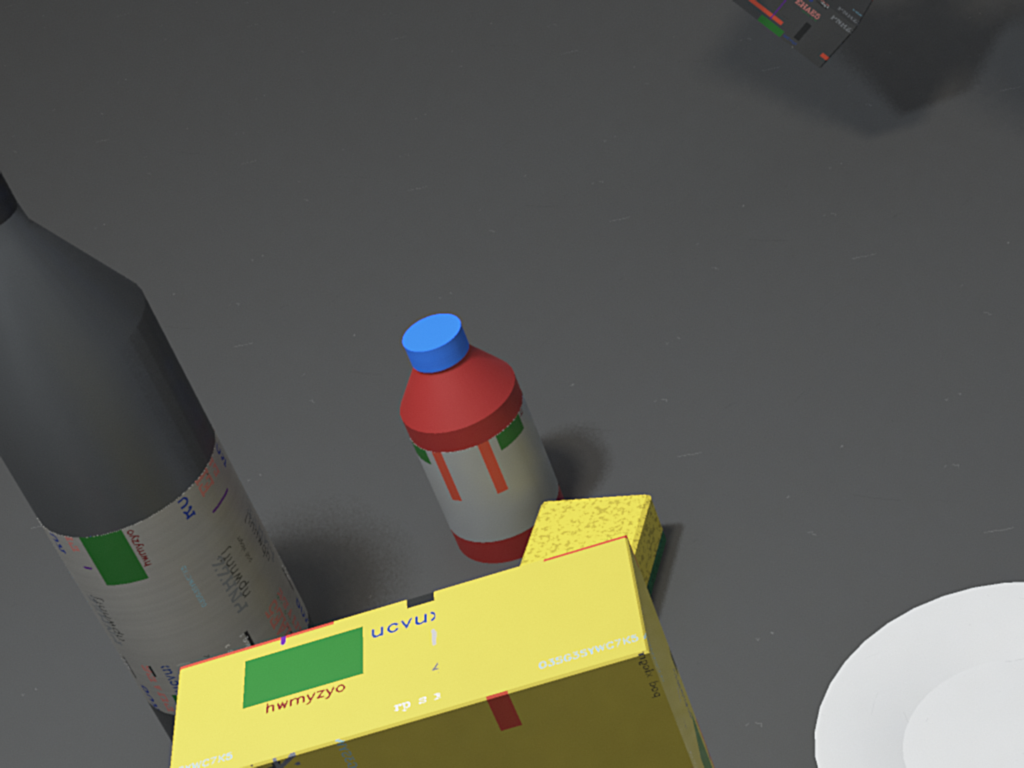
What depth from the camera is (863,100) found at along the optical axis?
125.9 cm

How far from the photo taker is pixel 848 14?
112.3 centimetres

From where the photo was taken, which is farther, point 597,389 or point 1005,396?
point 597,389

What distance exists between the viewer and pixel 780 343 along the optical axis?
1081mm

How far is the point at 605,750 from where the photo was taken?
2.109 ft

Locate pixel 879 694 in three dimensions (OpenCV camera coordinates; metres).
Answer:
(0.157, 0.132, 0.840)

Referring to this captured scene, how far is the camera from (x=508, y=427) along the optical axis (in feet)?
3.177

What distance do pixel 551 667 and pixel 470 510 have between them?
0.363m

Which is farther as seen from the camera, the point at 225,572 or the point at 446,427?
the point at 446,427

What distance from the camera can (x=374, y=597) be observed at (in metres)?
1.017

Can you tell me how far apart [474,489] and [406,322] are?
26.3 cm

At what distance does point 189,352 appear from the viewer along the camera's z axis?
1276 millimetres

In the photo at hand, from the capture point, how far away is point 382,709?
2.090 ft

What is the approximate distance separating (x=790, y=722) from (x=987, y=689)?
86mm

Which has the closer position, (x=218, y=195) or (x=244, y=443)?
(x=244, y=443)

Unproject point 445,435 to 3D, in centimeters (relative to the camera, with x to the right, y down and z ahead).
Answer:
(-3.2, 2.5, 95.9)

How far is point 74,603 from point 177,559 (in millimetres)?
246
